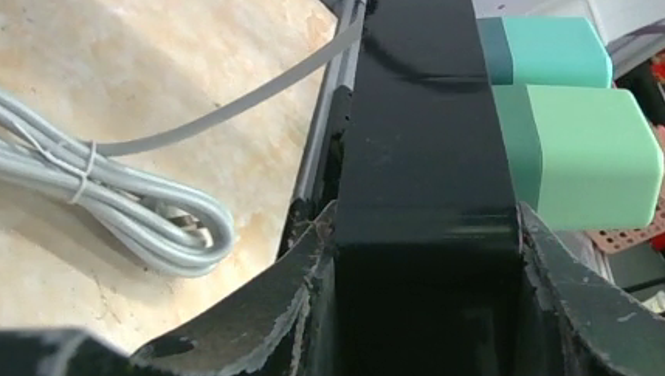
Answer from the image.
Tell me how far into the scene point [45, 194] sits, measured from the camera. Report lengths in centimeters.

38.1

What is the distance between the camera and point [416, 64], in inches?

6.0

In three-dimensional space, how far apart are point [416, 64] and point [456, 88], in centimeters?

1.4

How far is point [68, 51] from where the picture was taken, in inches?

17.5

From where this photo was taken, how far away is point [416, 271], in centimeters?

11.2

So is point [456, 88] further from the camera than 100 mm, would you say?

yep

